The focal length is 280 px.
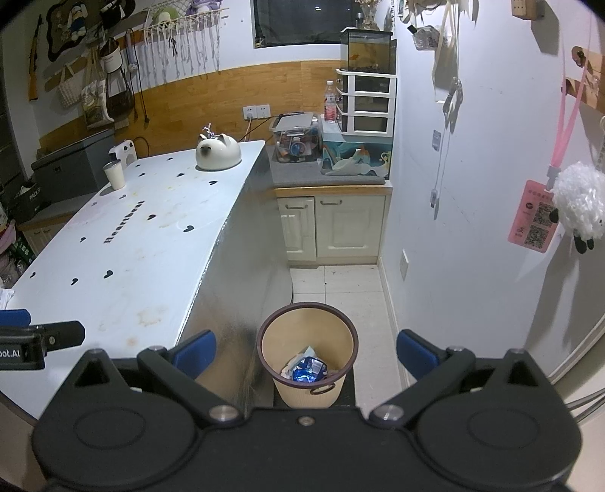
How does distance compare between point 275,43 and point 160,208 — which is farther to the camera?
point 275,43

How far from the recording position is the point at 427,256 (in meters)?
0.847

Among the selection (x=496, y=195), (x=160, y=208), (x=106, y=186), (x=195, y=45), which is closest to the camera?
(x=496, y=195)

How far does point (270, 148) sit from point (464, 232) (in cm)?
127.9

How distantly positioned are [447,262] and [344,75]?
33.39 inches

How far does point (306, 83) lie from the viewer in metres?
1.425

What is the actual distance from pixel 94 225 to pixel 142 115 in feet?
4.192

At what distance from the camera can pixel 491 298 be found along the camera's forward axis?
1.547ft

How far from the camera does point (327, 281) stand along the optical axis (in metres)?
1.509

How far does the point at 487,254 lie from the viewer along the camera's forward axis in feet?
1.596

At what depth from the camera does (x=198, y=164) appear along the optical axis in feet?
2.958

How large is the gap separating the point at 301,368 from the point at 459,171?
2.191ft

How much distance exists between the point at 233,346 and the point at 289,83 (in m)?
1.496

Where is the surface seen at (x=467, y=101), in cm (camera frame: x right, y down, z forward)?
(35.4, -35.8, 48.0)

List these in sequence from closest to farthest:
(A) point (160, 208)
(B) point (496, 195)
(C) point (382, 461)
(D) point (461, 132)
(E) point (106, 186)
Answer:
(C) point (382, 461)
(B) point (496, 195)
(D) point (461, 132)
(A) point (160, 208)
(E) point (106, 186)

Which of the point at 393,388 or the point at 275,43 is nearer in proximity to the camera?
the point at 393,388

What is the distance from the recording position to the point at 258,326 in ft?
2.671

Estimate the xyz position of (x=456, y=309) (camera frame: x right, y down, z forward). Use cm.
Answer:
(37.2, 11.8, 63.5)

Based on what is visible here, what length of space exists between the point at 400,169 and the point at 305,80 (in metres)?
0.865

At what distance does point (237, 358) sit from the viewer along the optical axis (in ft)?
2.036

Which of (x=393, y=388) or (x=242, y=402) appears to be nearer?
(x=242, y=402)

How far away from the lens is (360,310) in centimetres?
134.7

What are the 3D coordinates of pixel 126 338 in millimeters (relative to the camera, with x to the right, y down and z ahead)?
(-305, 127, 385)
